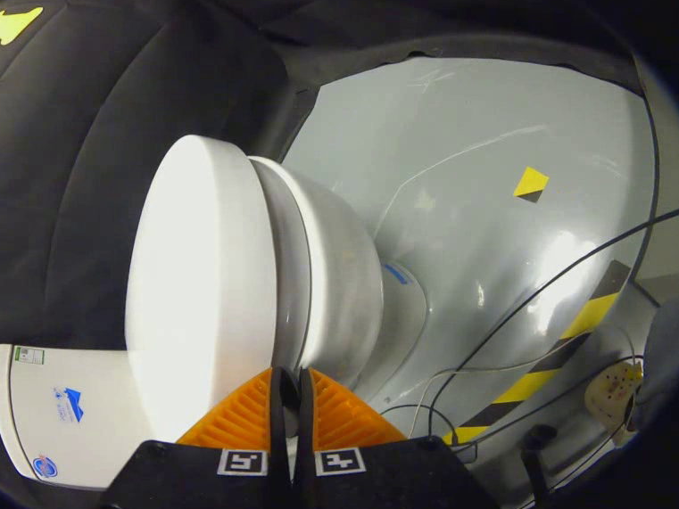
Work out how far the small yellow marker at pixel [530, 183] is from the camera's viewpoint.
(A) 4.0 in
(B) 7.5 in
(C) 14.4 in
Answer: (C) 14.4 in
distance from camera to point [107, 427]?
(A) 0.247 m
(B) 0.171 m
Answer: (A) 0.247 m
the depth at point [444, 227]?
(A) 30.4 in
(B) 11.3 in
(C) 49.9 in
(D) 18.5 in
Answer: (D) 18.5 in
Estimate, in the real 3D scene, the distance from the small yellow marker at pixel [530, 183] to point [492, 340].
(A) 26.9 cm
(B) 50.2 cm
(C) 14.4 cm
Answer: (A) 26.9 cm
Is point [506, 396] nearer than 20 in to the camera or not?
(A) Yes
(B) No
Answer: (A) Yes
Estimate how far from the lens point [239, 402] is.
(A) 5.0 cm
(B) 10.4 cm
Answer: (B) 10.4 cm
